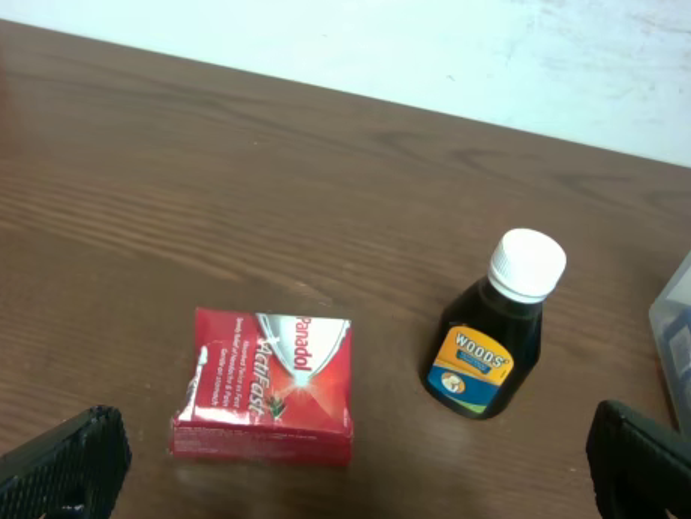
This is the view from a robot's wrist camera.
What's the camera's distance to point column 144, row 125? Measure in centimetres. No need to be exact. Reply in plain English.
The distance from the camera to point column 144, row 125 is 47 cm.

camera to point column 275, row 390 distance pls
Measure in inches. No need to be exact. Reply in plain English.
The camera sees point column 275, row 390 at a depth of 9 in.

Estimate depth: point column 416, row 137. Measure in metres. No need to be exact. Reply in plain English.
The depth of point column 416, row 137 is 0.53 m.

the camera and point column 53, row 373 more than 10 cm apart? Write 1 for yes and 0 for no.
1

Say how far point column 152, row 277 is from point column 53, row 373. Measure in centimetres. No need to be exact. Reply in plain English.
Measured in 3D, the distance from point column 152, row 277 to point column 53, row 373 is 8 cm.

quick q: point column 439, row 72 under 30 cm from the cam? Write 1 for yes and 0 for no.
0

